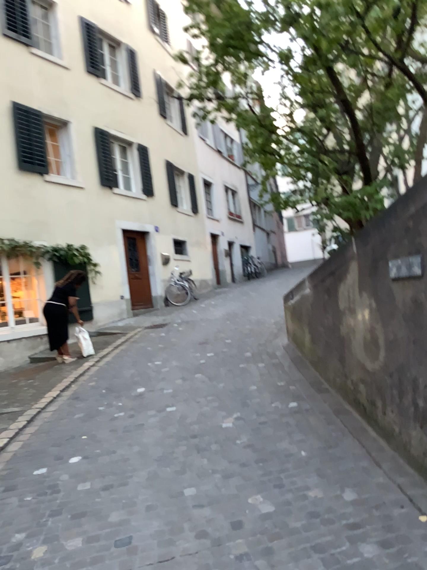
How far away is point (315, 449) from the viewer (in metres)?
3.31

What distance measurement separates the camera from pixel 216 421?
4.16 metres

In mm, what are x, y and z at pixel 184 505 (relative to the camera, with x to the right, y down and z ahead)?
(-169, 1371, 2846)

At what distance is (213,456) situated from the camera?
3473 millimetres

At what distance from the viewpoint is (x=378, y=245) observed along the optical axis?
10.4 ft

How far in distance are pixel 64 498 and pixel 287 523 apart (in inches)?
61.3

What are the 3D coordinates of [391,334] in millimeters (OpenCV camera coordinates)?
(1172, 361, 3080)

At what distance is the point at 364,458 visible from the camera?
3076mm

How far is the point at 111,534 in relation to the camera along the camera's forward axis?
265 centimetres

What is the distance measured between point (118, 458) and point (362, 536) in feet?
6.65

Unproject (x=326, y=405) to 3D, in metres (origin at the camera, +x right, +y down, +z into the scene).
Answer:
(0.99, 1.10, 4.08)

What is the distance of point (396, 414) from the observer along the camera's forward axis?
3068 mm

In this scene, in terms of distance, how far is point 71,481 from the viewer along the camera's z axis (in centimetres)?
342

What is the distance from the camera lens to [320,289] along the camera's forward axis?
478 cm

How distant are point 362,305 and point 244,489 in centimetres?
161
